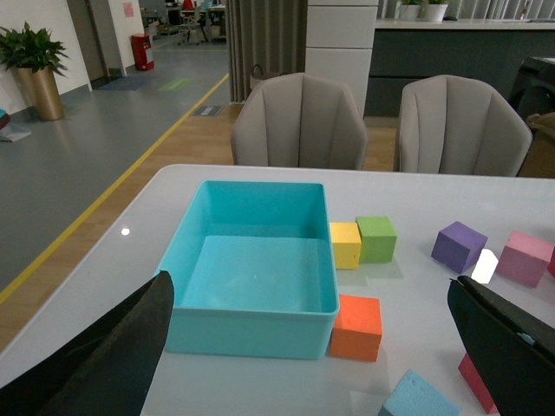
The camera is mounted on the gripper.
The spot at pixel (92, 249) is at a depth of 66.4cm.
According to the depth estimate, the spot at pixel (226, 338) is 42.9cm from the camera.
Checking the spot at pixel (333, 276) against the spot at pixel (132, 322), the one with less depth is the spot at pixel (132, 322).
